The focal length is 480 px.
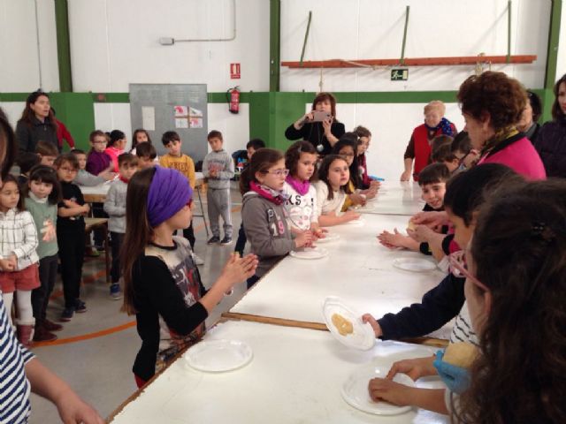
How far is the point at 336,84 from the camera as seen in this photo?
29.1 ft

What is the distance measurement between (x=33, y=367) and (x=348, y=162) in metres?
3.17

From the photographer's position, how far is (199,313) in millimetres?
1638

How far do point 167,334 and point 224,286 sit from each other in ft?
0.92

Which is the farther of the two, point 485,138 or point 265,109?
point 265,109

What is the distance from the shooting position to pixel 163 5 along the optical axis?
9.43 meters

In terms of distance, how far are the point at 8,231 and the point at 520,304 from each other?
3.00 metres

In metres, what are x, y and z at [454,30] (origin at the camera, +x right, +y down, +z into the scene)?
(2.89, -3.07, 8.10)

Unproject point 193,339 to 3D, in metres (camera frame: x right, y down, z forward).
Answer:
(-0.34, 0.48, 1.81)

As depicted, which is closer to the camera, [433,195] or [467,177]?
[467,177]

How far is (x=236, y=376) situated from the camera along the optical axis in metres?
1.31

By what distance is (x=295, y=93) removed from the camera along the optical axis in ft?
29.6

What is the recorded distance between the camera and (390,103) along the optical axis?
8.62 meters

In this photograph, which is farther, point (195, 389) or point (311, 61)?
point (311, 61)

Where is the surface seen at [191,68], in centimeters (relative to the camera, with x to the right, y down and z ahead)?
(-183, -287, 955)

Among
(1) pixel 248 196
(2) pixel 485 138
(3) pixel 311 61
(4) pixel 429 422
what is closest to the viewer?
(4) pixel 429 422

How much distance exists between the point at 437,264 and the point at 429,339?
2.78 ft

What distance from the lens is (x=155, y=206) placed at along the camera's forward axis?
1705 mm

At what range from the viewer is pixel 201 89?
9578 mm

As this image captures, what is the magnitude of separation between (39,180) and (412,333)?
274cm

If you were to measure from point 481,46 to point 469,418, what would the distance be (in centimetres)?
846

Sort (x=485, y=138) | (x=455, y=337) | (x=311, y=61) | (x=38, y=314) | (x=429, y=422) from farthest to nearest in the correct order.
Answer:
(x=311, y=61) > (x=38, y=314) > (x=485, y=138) > (x=455, y=337) > (x=429, y=422)

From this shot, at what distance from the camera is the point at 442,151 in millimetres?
3746
